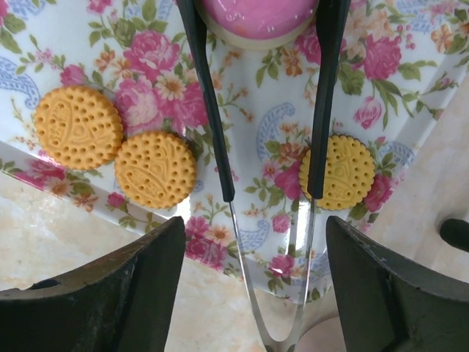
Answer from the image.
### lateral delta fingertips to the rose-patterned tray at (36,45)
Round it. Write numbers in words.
thirteen centimetres left

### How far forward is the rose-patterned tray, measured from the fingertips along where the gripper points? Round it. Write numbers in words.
nine centimetres

